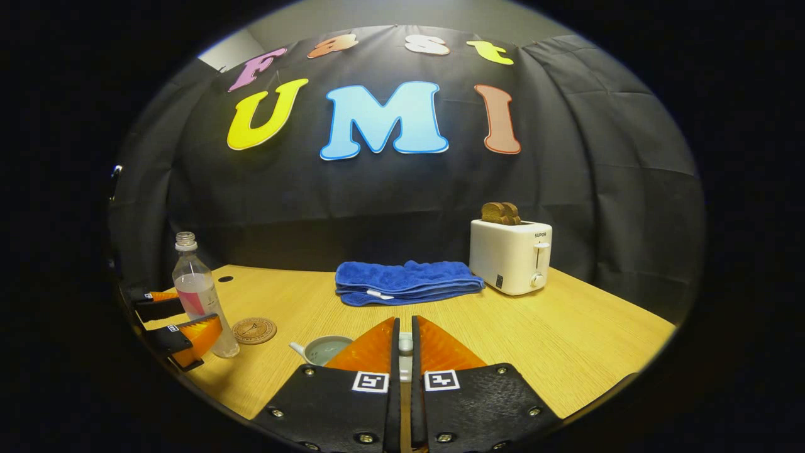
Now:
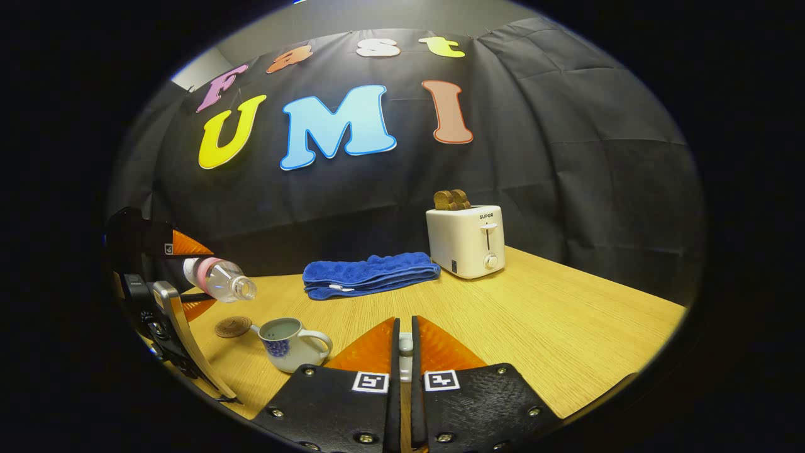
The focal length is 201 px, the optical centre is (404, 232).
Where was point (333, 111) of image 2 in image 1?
[382, 103]
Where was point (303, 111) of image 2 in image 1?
[349, 99]
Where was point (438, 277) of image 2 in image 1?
[480, 291]
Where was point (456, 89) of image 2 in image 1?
[507, 97]
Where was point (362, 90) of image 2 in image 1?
[414, 85]
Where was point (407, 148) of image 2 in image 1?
[457, 153]
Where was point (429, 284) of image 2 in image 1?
[472, 298]
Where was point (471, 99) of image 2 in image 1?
[519, 109]
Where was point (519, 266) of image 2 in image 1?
[558, 286]
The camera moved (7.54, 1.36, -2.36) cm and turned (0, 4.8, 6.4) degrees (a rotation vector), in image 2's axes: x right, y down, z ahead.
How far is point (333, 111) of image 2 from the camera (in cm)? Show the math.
In image 1: (382, 103)
Lens distortion: too large to triangulate
Estimated depth ≈ 53.9 cm
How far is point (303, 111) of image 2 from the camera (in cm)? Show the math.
In image 1: (349, 99)
Lens distortion: too large to triangulate
Estimated depth ≈ 52.1 cm
